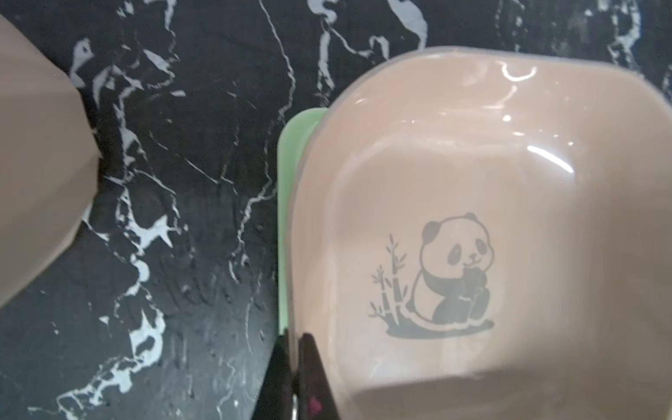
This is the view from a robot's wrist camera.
Depth order question: does point <53, 275> come after point <586, 169> going away from the camera?
nope
Could you work out the distance between point <191, 185> and the pink tray at <520, 201>? No need to be exact.
I get 17 cm.
Which one is more in the foreground, the pink tray at <520, 201> or point <191, 185>?
That would be point <191, 185>.
In this photo, does point <599, 219> lie less than 30 cm from the point the shot was taken from?
yep
Give me the depth of point <492, 182>. No need to be exact.
Its depth is about 17 cm.
